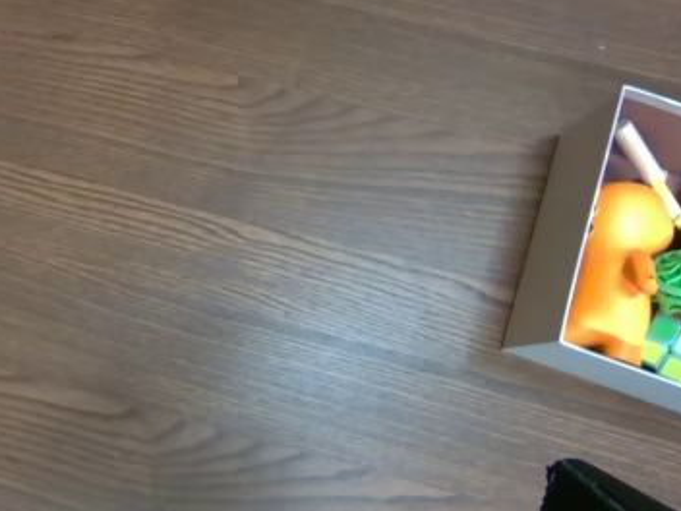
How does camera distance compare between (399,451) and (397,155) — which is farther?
(397,155)

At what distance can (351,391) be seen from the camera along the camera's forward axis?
0.49 metres

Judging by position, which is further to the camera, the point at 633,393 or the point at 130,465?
the point at 633,393

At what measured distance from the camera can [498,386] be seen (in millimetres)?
511

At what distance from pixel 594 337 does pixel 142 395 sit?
33.0cm

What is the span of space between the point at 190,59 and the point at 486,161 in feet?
0.86

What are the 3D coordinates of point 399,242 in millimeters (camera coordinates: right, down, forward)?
(45, -10, 521)

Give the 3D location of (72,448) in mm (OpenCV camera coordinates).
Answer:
(-200, 145, 445)

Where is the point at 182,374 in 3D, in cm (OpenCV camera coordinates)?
(-12.1, 9.1, 47.0)

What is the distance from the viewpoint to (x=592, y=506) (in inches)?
3.49

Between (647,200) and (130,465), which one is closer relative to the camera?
(130,465)

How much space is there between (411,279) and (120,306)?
0.23 meters

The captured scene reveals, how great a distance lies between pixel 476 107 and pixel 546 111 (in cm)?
6.0

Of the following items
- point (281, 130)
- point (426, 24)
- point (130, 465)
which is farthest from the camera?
point (426, 24)

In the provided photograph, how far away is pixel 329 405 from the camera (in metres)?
0.48

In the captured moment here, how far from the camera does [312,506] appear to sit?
18.41 inches

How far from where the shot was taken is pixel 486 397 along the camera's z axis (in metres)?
0.51

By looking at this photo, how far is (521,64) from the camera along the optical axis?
57.3 cm

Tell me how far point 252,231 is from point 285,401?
13.6 cm

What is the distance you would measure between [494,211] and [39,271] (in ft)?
1.22

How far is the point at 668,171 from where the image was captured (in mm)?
559

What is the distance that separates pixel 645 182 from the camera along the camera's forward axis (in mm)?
524

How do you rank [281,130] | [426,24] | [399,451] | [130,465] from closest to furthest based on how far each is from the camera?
1. [130,465]
2. [399,451]
3. [281,130]
4. [426,24]
